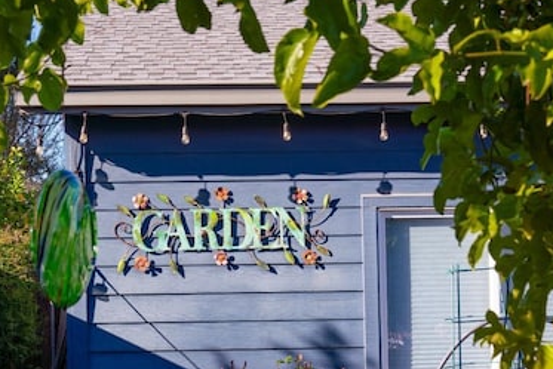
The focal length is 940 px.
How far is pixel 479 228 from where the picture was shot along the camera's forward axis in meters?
1.56

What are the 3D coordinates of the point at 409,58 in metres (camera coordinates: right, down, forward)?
(0.16, -0.15, 1.14)

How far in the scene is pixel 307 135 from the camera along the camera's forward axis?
621cm

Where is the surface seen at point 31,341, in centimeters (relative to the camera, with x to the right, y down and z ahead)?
(-205, 132, 778)

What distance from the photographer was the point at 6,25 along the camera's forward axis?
1.28 meters

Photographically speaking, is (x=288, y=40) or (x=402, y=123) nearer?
(x=288, y=40)

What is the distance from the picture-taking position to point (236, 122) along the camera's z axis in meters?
6.14

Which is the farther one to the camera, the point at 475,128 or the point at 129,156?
the point at 129,156

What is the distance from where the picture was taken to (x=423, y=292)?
6.31 metres

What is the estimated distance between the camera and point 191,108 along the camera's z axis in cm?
595

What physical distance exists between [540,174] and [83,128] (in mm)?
4764

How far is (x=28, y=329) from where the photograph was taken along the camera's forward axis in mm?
7623

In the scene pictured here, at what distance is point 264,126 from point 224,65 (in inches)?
19.3

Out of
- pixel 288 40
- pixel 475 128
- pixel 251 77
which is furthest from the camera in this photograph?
pixel 251 77

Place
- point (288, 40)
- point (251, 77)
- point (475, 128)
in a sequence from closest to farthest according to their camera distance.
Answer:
point (288, 40), point (475, 128), point (251, 77)

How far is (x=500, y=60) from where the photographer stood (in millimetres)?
1262

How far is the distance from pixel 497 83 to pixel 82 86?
15.7ft

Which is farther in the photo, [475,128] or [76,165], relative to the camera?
[76,165]

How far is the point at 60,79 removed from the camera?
180 cm

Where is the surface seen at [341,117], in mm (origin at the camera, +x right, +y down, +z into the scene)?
(426, -436, 6235)

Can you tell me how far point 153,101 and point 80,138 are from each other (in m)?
0.53

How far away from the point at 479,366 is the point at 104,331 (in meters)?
2.50

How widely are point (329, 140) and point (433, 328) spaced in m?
1.43
